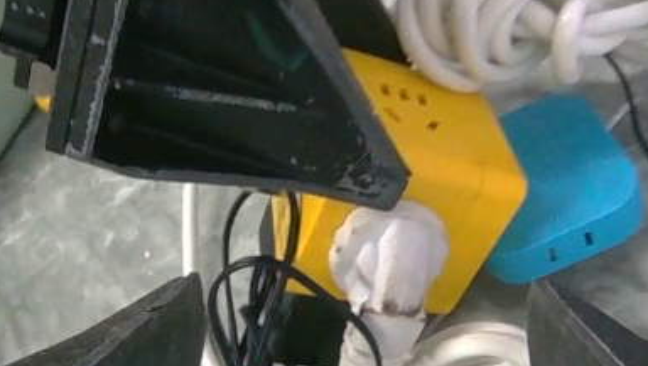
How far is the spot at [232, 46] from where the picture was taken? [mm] In camera coordinates, the spot at [232, 46] has a depth of 166 millimeters.
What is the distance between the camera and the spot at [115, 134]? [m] The z-distance from the camera to the spot at [115, 134] is 0.172 meters.
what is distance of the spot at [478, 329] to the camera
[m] Along the camera's viewing axis, the spot at [478, 329] is 0.217 meters out.
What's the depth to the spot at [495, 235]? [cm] From the lens, the spot at [495, 235] is about 21.6 centimeters away.
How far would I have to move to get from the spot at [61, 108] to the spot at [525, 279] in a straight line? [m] The vector from the spot at [61, 108] to the spot at [525, 279] has a length of 0.148 meters.
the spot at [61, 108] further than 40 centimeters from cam no
